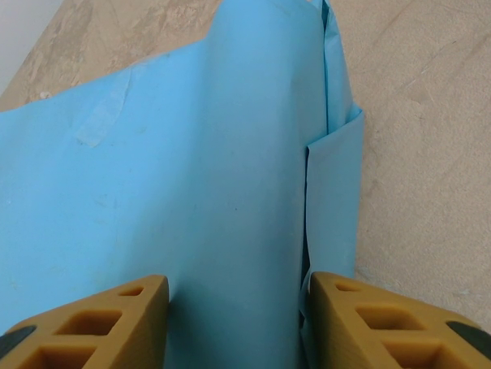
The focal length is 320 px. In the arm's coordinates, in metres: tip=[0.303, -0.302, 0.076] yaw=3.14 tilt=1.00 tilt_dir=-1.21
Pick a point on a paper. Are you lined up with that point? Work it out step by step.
Paper: at (163, 166)
Going straight down, the gripper lands at: (238, 287)
Error right in the image ≈ -0.024 m
Error up in the image ≈ 0.041 m
Image right, in the arm's axes = (cos(yaw), sin(yaw)) = (cos(3.14), sin(3.14)) = (-1.000, 0.002)
Image up, in the arm's axes = (-sin(yaw), cos(yaw)) = (-0.002, -1.000)
Move = error right × image right + error up × image up = -0.024 × (-1.000, 0.002) + 0.041 × (-0.002, -1.000) = (0.024, -0.041) m
Target = tip + move = (0.303, -0.302) + (0.024, -0.041) = (0.327, -0.343) m
Length of the move = √(0.024² + (-0.041)²) = 0.048 m
Lined up (within 0.02 m)? 0.048 ≥ 0.02, so no
